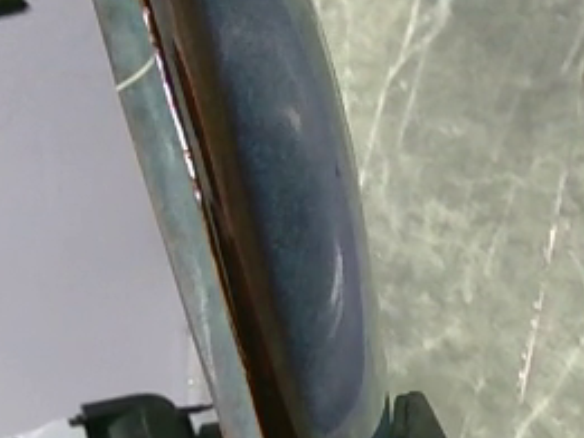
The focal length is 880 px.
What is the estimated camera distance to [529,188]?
368 mm

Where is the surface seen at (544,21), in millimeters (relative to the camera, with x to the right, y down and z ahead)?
(102, -80, 353)

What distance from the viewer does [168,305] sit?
0.909 metres

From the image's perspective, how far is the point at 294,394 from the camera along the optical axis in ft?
0.266

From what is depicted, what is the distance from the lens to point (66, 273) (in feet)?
2.832

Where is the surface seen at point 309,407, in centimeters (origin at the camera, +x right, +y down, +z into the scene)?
(0.2, 1.8, 8.3)

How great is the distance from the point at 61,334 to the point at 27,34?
285 millimetres

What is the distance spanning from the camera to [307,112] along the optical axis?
0.295 ft

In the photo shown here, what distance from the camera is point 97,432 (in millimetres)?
591

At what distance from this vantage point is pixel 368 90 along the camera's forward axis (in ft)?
1.675

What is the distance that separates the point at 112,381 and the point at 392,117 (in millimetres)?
541

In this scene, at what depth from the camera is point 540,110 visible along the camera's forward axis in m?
0.358

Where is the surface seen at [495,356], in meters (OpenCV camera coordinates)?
(0.094, 0.064, 0.395)

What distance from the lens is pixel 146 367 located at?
0.924m
